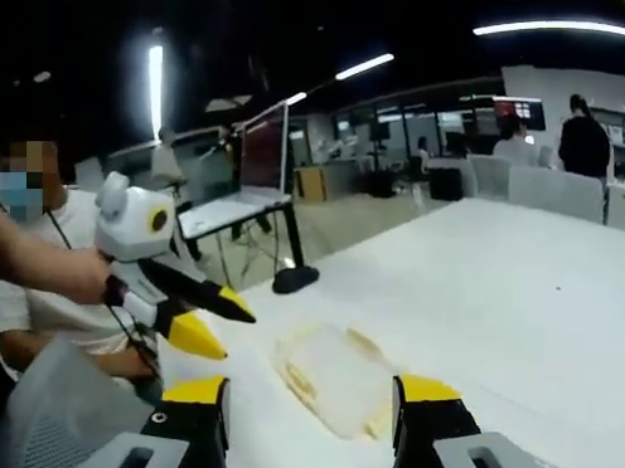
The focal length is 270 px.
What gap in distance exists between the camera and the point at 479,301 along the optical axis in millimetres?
361

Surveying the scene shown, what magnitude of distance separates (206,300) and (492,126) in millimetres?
5223

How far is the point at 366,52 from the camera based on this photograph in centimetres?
387.8

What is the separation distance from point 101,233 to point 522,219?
3.342 ft

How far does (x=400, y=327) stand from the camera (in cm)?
34.9

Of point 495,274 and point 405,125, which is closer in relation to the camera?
point 495,274

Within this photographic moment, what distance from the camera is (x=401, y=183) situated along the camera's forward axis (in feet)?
15.24

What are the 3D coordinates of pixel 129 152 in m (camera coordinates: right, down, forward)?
(-3.529, -1.652, 4.144)

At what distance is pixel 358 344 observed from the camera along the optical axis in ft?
1.09

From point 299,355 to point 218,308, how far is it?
138mm

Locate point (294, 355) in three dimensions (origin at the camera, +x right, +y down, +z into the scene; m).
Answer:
(-0.024, 0.162, 0.331)

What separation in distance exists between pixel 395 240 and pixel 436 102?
4841 mm

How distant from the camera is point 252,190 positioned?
783mm

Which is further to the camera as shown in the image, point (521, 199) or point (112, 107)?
point (112, 107)

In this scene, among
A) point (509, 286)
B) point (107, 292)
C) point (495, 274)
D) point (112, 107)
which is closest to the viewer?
point (107, 292)

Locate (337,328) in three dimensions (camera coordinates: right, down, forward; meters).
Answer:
(0.037, 0.139, 0.373)

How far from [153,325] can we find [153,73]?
368.9cm

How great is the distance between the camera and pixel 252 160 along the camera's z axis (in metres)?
0.78

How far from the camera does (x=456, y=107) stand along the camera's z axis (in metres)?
4.08

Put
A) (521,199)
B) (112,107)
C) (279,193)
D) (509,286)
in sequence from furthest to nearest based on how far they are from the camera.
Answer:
(112,107), (521,199), (279,193), (509,286)

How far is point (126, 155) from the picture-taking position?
13.544ft

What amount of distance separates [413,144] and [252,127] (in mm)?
4494

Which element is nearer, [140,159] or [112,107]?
[112,107]
